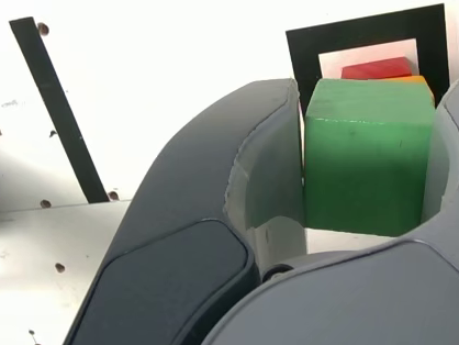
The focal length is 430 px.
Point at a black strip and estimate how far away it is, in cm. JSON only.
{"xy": [32, 47], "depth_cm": 30.2}
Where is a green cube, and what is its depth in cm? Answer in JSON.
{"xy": [357, 176], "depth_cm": 11.7}
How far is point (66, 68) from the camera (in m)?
0.304
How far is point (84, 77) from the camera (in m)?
0.305
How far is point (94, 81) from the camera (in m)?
0.306
